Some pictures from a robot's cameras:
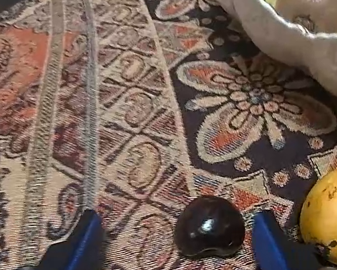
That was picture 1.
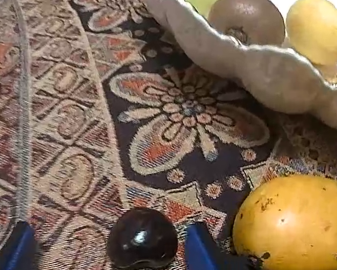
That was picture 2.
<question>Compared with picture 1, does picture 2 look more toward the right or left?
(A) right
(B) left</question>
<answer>(A)</answer>
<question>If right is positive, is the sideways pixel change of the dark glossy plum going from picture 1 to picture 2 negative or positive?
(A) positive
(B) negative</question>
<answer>(B)</answer>
